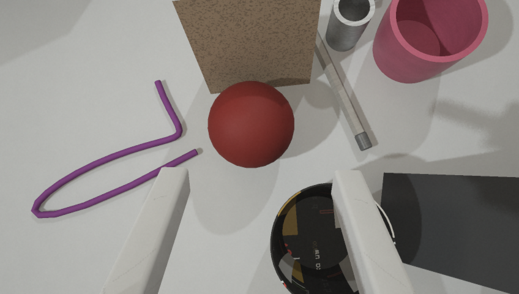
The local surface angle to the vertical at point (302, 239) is 90°.
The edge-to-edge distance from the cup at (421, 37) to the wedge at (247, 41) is 54 mm.
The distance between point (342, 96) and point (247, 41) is 97 mm.
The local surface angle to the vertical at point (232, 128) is 67°.
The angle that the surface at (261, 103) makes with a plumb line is 67°.
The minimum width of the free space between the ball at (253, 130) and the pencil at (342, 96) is 48 mm.
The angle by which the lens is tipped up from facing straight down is 8°.
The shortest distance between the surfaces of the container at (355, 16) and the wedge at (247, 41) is 22 mm.
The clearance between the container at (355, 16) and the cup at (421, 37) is 9 mm.
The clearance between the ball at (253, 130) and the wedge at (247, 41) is 11 mm.
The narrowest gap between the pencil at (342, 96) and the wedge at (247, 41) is 7 mm.
